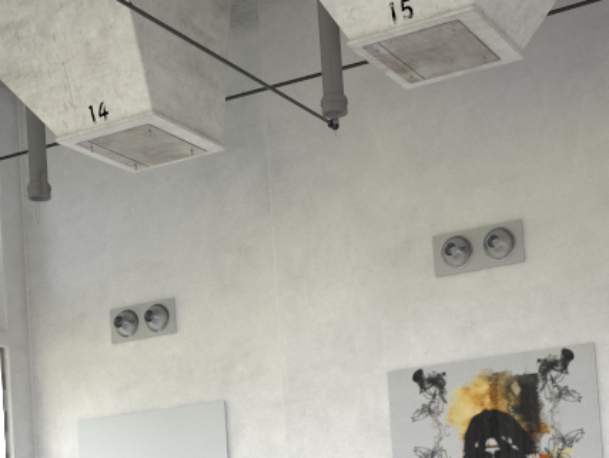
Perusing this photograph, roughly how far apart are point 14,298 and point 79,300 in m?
0.94

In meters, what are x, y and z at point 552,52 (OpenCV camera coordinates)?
(2.62, -1.81, 13.96)

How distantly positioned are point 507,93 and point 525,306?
232 centimetres

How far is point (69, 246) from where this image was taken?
17.3 m

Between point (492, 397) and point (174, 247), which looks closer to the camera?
point (492, 397)

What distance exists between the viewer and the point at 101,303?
16.8 metres

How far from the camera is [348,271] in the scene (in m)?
14.6

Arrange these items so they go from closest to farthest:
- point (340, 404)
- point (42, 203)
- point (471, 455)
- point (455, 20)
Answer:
1. point (455, 20)
2. point (471, 455)
3. point (340, 404)
4. point (42, 203)

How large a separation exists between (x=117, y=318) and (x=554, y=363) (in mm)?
6019

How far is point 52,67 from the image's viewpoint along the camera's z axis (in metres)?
11.9

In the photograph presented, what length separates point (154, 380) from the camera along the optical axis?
1618cm

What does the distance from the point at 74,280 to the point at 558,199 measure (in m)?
6.84

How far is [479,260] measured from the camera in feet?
45.4

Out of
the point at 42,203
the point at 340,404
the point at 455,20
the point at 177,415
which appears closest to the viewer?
the point at 455,20

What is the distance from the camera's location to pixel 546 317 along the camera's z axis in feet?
43.8

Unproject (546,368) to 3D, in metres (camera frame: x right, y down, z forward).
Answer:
(2.55, 1.46, 13.21)

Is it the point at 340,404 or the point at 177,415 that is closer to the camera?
the point at 340,404

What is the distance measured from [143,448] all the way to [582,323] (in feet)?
19.8

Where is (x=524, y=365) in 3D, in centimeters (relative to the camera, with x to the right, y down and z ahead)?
(233, 144, 1334)

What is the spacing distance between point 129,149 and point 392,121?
364 cm

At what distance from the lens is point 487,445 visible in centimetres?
1334

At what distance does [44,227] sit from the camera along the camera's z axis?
17.5m
